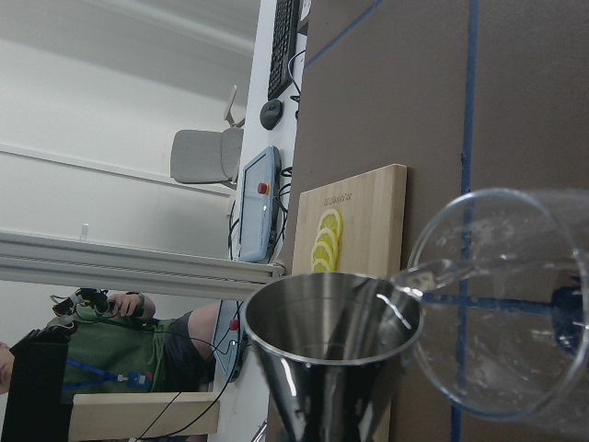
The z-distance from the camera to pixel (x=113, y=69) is 254.1 cm.
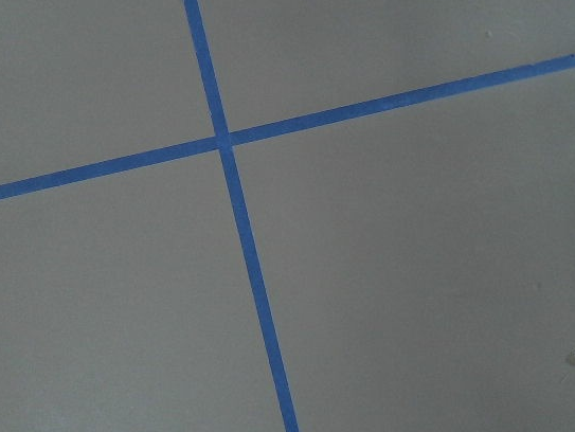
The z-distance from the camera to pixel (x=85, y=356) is 37.0 cm.
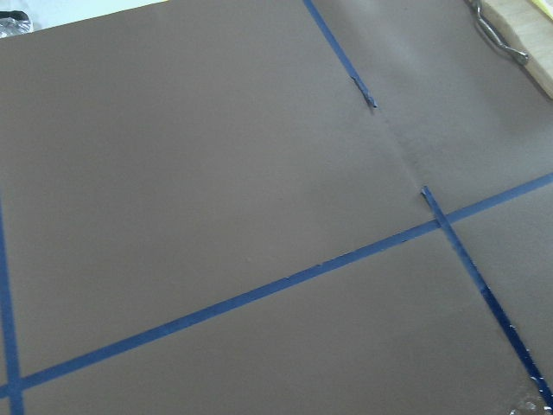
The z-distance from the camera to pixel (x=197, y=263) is 37.1 cm.
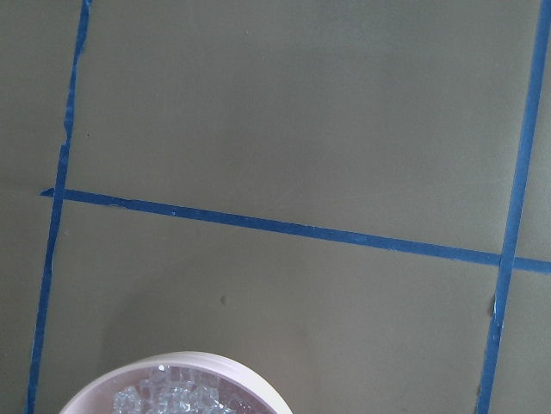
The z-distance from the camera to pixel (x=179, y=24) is 36.1 cm.
